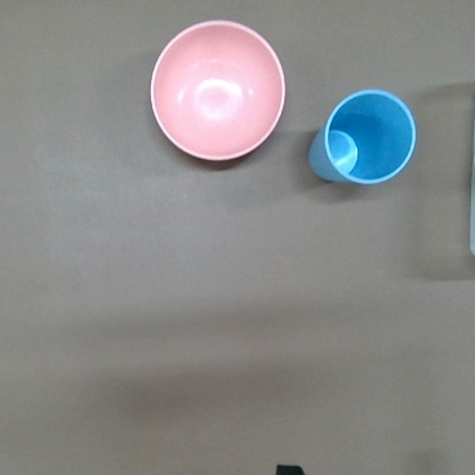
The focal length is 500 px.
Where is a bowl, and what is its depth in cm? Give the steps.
Position in the image: (218, 84)
Endpoints: (218, 21), (218, 159)
Size in pixels = 159 − 21 = 138 px
True size ≈ 13.4 cm
Depth = focal length × true size ÷ size in pixels = 500 × 13.4 ÷ 138 = 48.6 cm
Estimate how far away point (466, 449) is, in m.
0.590
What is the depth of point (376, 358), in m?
0.579
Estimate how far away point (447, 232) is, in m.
0.562
